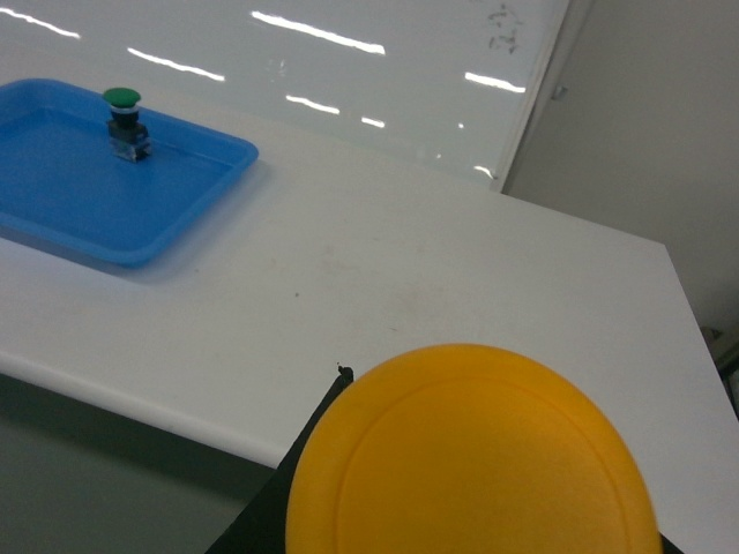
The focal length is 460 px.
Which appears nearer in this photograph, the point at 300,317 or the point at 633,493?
the point at 633,493

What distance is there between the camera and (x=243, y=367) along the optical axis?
387mm

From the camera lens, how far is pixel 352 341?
43.2 centimetres

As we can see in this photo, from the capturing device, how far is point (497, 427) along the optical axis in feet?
0.223

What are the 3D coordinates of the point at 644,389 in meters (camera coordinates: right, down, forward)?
(0.275, 0.104, 0.469)

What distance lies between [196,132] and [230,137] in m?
0.042

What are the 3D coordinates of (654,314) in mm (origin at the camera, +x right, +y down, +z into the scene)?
(343, 33, 565)

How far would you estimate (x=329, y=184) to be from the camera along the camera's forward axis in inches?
24.17

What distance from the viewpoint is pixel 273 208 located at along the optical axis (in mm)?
550

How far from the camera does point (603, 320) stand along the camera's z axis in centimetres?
53.4

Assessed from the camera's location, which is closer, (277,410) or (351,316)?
(277,410)

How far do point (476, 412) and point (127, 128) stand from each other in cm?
58.1

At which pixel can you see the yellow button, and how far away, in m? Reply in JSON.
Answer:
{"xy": [473, 456], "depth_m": 0.066}

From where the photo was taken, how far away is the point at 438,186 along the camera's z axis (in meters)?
0.664

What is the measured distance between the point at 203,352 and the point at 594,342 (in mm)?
399

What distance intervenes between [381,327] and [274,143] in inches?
13.96

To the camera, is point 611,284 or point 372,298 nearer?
point 372,298

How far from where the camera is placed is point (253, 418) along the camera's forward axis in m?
0.355
